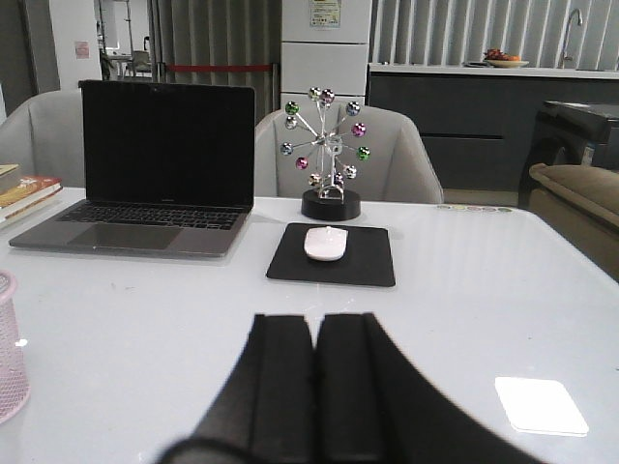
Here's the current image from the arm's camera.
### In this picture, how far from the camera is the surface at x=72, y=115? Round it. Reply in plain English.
Somewhere near 119 cm.

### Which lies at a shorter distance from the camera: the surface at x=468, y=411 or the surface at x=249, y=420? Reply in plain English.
The surface at x=249, y=420, it seems.

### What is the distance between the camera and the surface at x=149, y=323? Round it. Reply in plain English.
Close to 50 cm.

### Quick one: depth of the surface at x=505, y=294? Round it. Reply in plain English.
Somewhere near 58 cm.

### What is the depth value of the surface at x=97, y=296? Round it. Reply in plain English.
55 cm.

